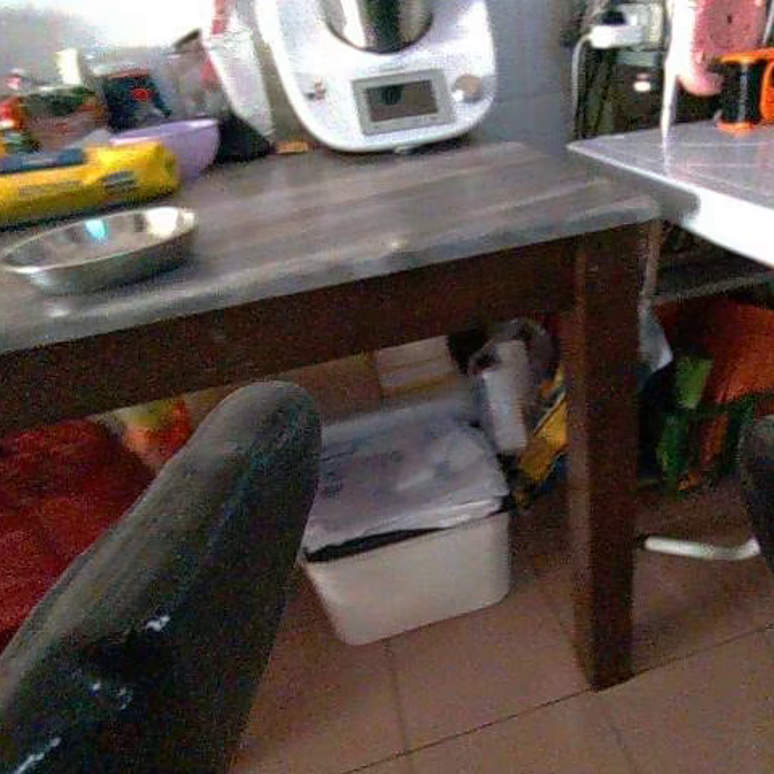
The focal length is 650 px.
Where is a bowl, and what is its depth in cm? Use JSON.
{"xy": [194, 141], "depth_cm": 87.2}
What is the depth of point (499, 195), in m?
0.62
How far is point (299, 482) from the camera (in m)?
0.09
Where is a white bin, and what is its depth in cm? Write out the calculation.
Position in the image: (391, 589)
Edge pixels: (323, 601), (508, 562)
Size in pixels = √((508 - 323)² + (601 - 562)²) = 189 px
Physical size ≈ 29.1 cm
Depth = focal length · physical size / size in pixels = 650 · 29.1 / 189 = 100.1 cm
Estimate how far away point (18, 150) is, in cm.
86.2
